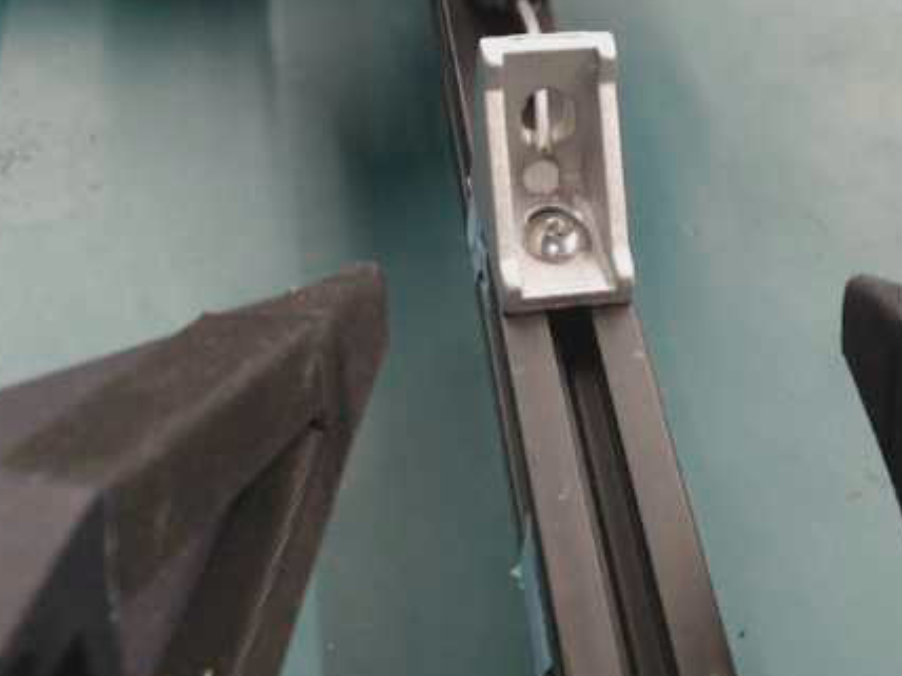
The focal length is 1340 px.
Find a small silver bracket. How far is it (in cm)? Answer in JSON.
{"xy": [551, 156], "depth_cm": 19.6}
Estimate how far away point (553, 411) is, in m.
0.174
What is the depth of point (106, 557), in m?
0.091
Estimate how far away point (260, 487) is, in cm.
13.8
